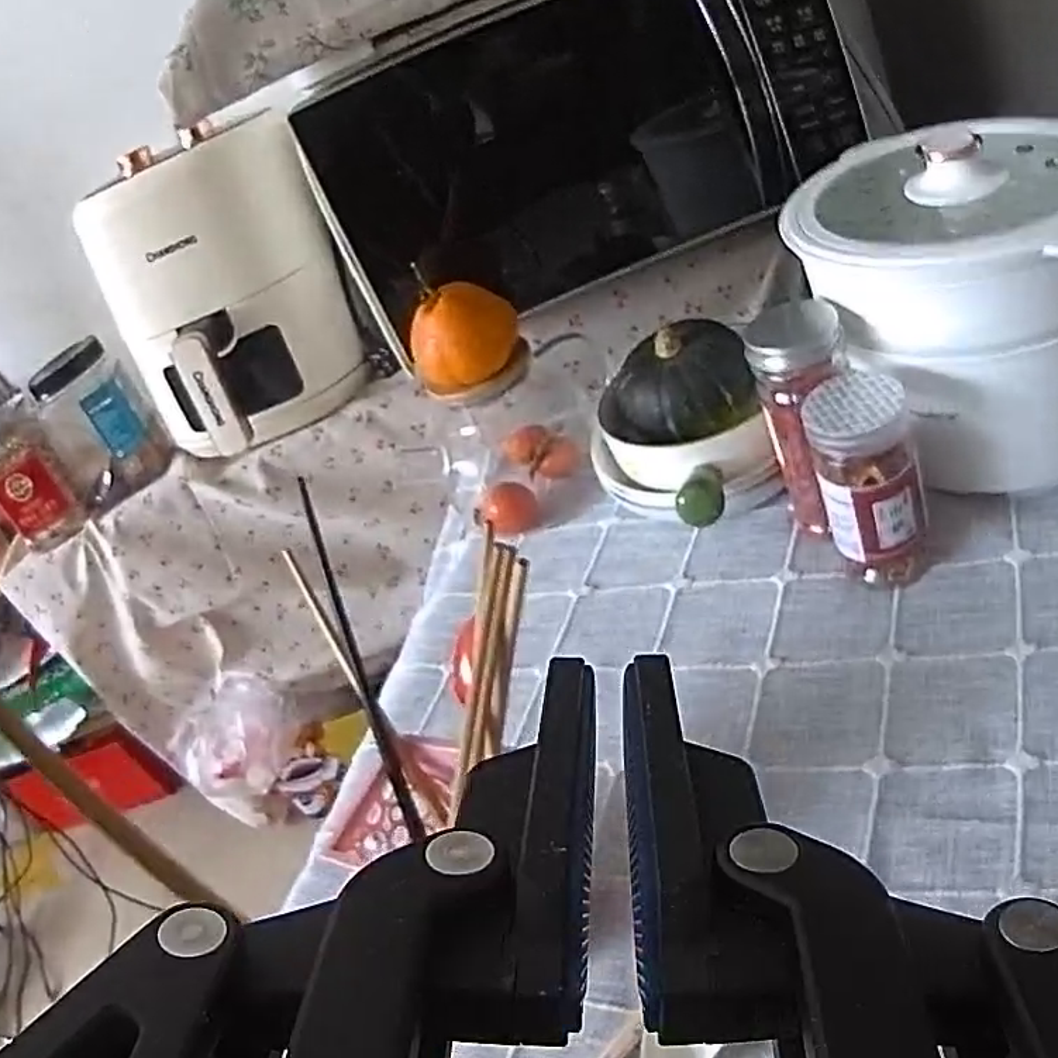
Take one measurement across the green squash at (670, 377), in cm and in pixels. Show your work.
Real span ≈ 7.8 cm
Edge pixels: (657, 331), (689, 441)
Apparent span = √((689 − 657)² + (441 − 331)²) = 115 px
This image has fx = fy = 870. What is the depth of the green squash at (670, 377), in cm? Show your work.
Distance = focal length × real span / apparent span = 870 × 7.8 / 115 = 59.0 cm
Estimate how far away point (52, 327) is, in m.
0.93
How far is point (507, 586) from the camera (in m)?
0.30
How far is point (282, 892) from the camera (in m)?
0.84
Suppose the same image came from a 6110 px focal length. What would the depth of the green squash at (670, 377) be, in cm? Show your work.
Distance = focal length × real span / apparent span = 6110 × 7.8 / 115 = 414.4 cm
